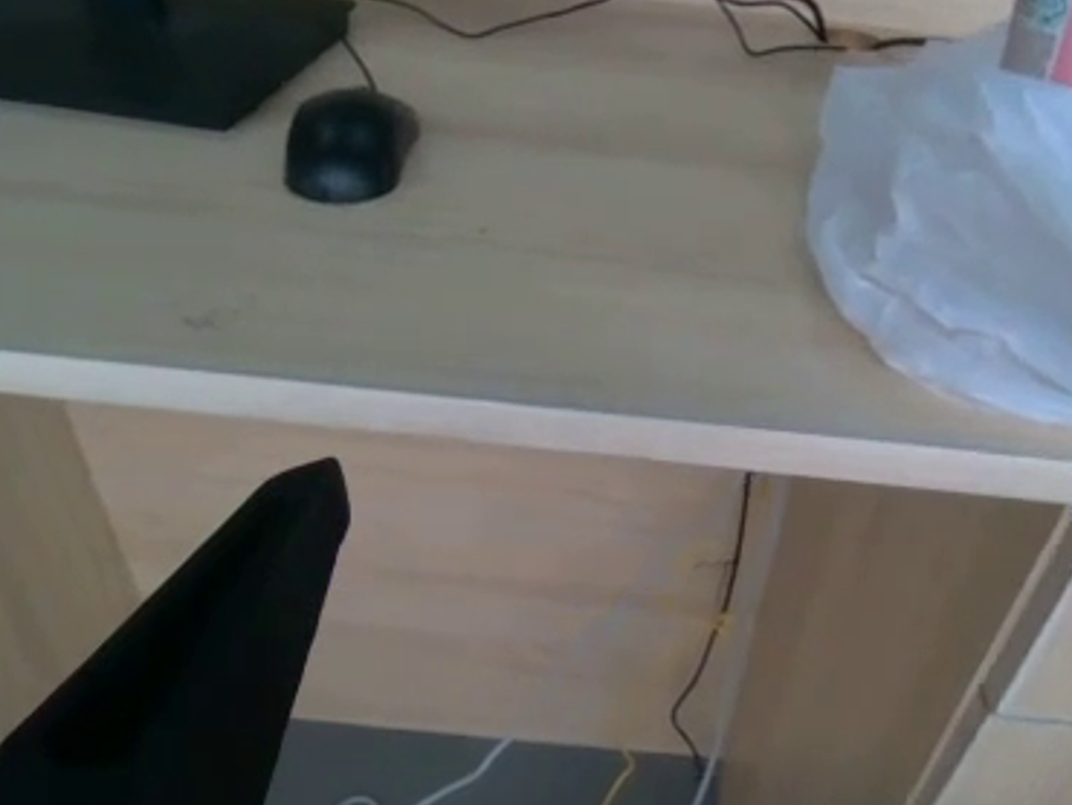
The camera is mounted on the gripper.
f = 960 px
Operator: Should the black mouse go left or right if it is to be horizontally centred in this photo?
Robot: right
Operator: Is the black mouse narrow enough for gripper fingers that max out at 3 cm? Write 1 for yes and 0 for no.
Robot: 0
